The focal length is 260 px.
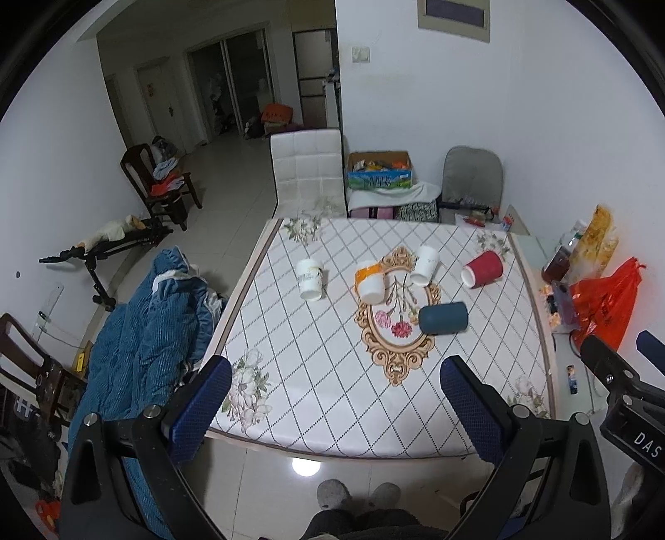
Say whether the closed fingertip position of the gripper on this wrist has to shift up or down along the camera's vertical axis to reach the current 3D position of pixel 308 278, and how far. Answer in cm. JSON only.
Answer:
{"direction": "up", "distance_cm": 4.4}

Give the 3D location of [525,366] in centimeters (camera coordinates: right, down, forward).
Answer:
(47.6, 21.1, 47.6)

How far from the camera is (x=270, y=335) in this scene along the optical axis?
594 mm

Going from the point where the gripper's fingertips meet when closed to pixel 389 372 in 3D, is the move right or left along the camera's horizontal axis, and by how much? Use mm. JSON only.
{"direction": "right", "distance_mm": 119}

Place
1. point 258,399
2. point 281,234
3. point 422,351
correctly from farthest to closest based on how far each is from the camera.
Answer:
point 281,234 → point 422,351 → point 258,399

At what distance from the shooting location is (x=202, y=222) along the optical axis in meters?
2.19

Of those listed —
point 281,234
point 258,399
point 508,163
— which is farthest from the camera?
point 508,163

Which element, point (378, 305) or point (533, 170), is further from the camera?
point (533, 170)

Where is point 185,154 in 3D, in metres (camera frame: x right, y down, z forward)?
(-2.776, -2.383, 3.713)

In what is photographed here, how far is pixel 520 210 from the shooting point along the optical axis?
107.9cm

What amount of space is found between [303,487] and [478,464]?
836 millimetres

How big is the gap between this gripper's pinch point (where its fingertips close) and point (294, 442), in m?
0.42

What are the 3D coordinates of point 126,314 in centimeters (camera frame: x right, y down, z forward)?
(-105.1, 16.2, 96.5)

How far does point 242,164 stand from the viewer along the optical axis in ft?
9.78

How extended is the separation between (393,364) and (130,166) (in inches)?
106.64

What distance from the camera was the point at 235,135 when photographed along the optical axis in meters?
4.00

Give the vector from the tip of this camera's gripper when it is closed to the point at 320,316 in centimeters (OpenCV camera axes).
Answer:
(-3.5, 5.0, 48.8)

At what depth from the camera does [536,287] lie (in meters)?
0.61

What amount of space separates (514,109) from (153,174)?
9.442 feet

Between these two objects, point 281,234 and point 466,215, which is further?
point 466,215

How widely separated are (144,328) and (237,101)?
417.9 cm

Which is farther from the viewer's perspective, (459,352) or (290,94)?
(290,94)

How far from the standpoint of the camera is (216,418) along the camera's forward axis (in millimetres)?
458

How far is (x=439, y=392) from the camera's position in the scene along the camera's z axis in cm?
47.6

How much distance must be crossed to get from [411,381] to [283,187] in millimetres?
1287

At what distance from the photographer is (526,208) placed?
1012 mm

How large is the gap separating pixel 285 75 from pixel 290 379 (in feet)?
13.56
